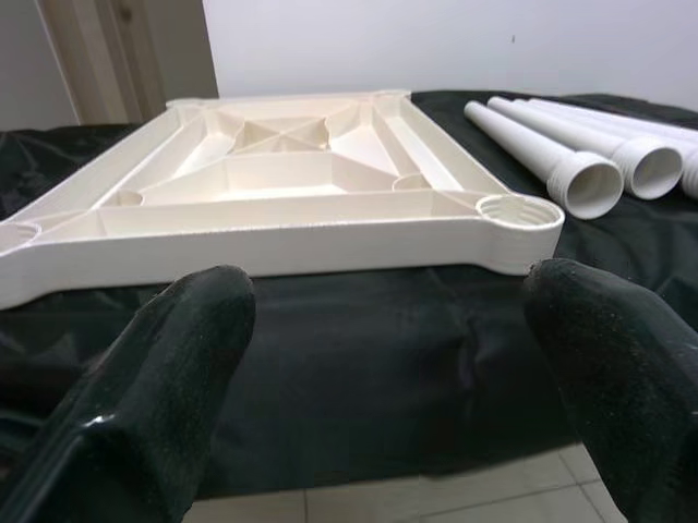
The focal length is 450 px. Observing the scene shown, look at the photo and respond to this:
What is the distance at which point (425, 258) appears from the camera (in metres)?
0.287

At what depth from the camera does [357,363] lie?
0.800ft

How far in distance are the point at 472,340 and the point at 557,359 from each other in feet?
0.546

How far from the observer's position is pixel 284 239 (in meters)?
0.272

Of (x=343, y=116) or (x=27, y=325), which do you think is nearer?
(x=27, y=325)

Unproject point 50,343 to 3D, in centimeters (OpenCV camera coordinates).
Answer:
(-16.4, 4.6, 24.0)

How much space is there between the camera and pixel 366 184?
1.223 ft

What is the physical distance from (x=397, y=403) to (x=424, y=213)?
0.130 m

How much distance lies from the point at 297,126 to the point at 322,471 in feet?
1.137

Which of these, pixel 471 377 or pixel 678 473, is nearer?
pixel 678 473

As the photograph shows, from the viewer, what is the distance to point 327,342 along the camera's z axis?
244mm

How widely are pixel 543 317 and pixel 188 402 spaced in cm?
6.9

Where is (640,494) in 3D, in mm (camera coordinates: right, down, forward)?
(42, 34, 65)

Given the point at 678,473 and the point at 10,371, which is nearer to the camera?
the point at 678,473

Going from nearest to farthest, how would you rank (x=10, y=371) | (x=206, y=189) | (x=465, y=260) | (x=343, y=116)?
(x=10, y=371), (x=465, y=260), (x=206, y=189), (x=343, y=116)

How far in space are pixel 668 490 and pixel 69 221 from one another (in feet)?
1.040

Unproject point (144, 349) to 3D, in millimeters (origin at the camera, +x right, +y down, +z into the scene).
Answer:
(-30, 13, 63)

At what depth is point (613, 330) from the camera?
2.76 inches

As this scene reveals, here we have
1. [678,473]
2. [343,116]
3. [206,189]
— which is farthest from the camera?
[343,116]

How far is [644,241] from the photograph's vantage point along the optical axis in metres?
0.313

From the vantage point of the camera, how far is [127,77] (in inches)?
46.25

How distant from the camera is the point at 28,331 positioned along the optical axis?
9.64 inches

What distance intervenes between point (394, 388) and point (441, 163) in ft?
0.794
